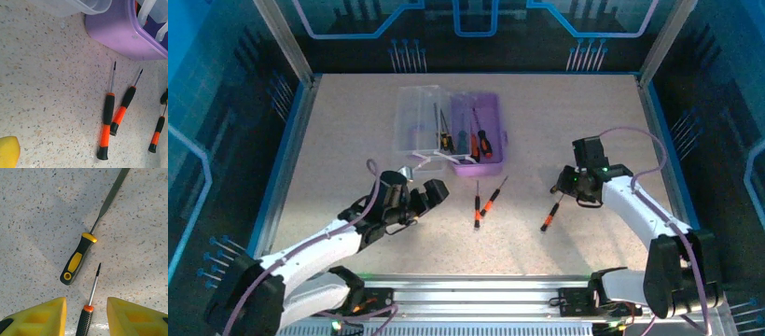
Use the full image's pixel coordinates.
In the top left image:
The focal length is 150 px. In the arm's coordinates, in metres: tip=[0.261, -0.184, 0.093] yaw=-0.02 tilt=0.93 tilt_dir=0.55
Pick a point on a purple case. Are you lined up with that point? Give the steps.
Purple case: at (124, 39)
Where the gripper would land if lowered vertically: (32, 122)
Gap right in the picture: about 0.087 m
Gap up in the picture: about 0.091 m
Picture right, in the arm's axes = (cos(yaw), sin(yaw)) = (cos(-0.02), sin(-0.02)) = (1.000, -0.020)
Picture up, in the arm's axes = (-sin(yaw), cos(yaw)) = (0.020, 1.000)
Move = gap right * picture right + gap up * picture up = 0.087 * (1.000, -0.020) + 0.091 * (0.020, 1.000) = (0.089, 0.089) m
Goal = tip + move = (0.261, -0.184) + (0.089, 0.089) = (0.350, -0.095) m
Distance to move = sqrt(0.089^2 + 0.089^2) = 0.126 m
Lined up (within 0.02 m)? 0.126 >= 0.02, so no
